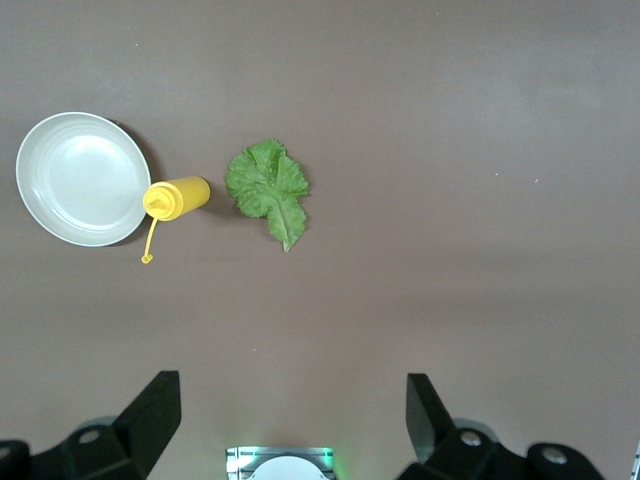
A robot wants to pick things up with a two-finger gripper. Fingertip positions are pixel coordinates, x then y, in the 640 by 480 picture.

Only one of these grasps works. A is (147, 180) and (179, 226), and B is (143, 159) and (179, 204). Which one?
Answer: A

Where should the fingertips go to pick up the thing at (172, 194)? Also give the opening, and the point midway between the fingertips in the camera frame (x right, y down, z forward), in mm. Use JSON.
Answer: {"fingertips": [[159, 173], [179, 225]], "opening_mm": 67, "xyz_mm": [-190, -52, 479]}

